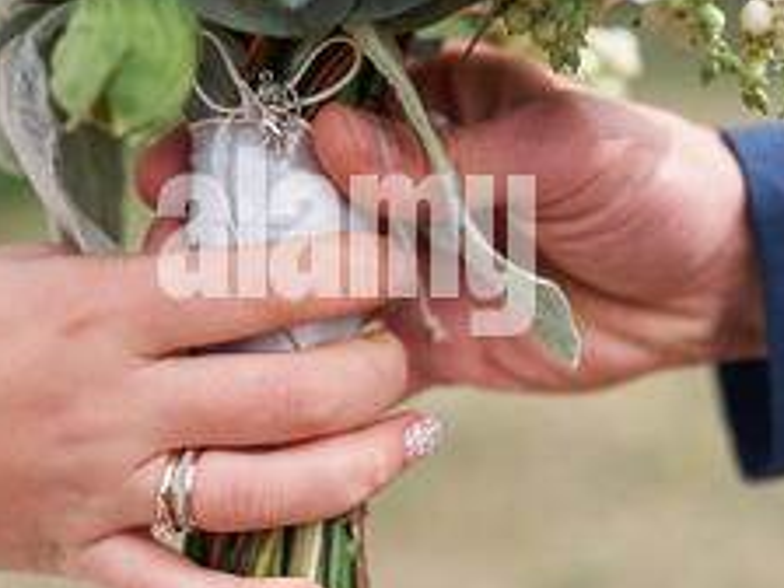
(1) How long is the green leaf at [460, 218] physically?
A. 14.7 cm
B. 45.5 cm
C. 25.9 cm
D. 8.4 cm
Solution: D.
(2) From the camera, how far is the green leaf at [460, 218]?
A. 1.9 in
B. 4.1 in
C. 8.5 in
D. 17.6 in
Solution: D.
